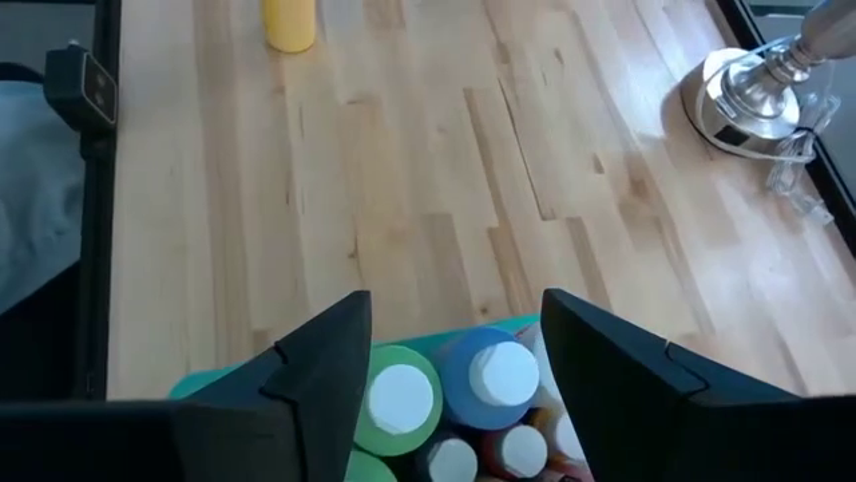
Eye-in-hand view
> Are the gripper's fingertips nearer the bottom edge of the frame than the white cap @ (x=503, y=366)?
Nope
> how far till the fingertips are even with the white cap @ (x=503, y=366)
Roughly 64mm
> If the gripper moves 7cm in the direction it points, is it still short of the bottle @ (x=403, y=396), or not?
Nope
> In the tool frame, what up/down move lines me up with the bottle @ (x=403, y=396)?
67mm down
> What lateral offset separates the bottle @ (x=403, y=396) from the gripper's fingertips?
20mm to the left
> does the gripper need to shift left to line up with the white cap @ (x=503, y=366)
Nope
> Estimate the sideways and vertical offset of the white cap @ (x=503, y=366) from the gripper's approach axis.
24mm to the right, 64mm down
